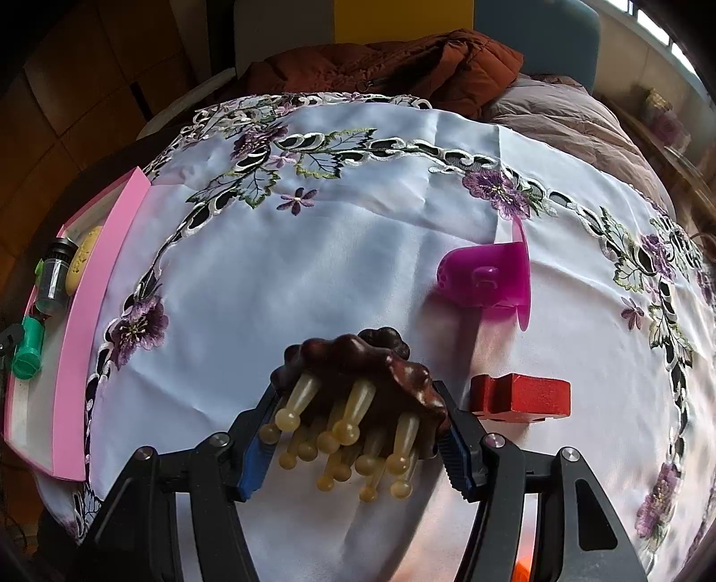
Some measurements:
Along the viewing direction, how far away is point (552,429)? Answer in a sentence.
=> From where the picture was taken, point (552,429) is about 10.7 cm away.
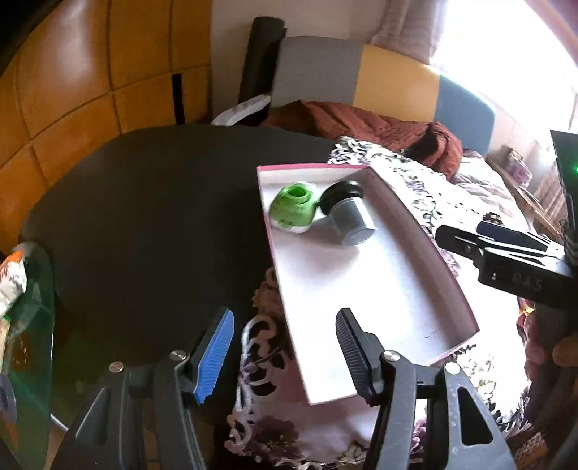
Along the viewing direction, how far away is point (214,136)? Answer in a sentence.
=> From where the picture was taken, point (214,136) is about 45.2 cm away.
